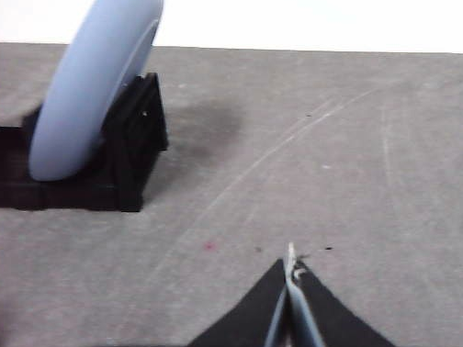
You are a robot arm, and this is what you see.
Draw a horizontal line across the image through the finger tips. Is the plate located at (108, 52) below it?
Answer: No.
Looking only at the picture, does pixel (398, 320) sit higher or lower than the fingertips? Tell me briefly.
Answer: In the picture, pixel (398, 320) appears lower than the fingertips.
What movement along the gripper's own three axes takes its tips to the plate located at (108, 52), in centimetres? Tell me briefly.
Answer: Move the gripper 11.3 cm to the left, 5.8 cm up and 15.8 cm forward.
